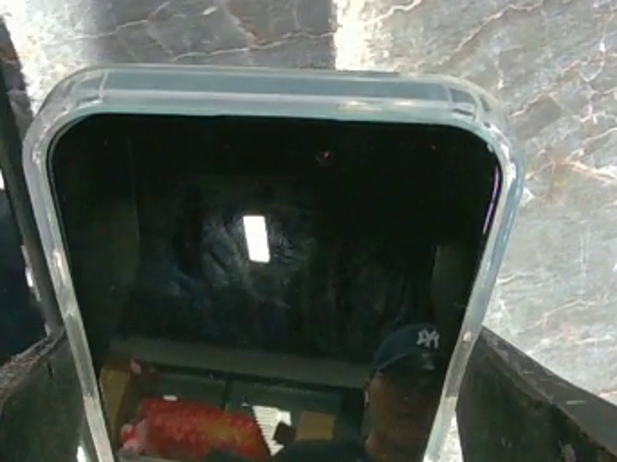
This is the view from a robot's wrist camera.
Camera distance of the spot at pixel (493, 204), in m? around 0.115 metres
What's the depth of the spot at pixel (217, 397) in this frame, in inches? around 5.7 inches
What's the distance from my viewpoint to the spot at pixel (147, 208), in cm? around 11.9 centimetres
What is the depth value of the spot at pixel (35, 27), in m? around 0.160 metres
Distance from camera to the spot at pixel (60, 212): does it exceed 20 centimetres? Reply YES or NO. NO
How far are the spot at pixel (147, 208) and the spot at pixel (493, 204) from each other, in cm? around 5.7 centimetres
